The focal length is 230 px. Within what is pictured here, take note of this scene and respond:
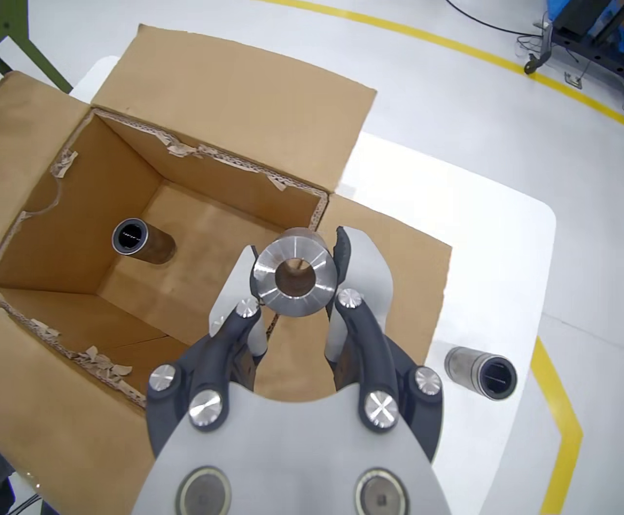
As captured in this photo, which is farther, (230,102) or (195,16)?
(195,16)

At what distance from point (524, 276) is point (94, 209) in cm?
64.0

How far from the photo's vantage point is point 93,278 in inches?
13.34

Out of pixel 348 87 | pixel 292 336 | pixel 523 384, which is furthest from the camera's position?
pixel 523 384

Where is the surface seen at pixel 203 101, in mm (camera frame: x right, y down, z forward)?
(-103, -152, 236)

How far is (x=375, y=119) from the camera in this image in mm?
1186

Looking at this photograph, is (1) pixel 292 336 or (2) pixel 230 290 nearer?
(2) pixel 230 290

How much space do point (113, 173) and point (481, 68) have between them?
1.928 meters

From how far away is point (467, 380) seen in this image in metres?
0.267

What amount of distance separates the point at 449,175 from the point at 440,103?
116.5 centimetres

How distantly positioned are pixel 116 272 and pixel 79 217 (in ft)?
0.349

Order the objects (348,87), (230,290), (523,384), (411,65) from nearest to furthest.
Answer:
(230,290) < (348,87) < (523,384) < (411,65)

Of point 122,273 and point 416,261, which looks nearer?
point 416,261

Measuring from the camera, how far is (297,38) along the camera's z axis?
138.2cm

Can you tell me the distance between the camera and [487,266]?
348 millimetres

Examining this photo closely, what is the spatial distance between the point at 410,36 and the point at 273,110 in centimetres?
180.0

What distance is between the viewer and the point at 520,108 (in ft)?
3.890

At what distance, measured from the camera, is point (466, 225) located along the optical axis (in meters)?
0.366

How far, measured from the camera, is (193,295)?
34.6 centimetres

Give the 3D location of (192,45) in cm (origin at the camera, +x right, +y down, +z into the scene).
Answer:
(-12.3, -22.8, 24.8)

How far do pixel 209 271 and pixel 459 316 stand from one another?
0.385 m

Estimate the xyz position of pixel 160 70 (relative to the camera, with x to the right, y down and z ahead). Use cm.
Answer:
(-15.9, -19.7, 24.8)

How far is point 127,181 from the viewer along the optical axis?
335mm
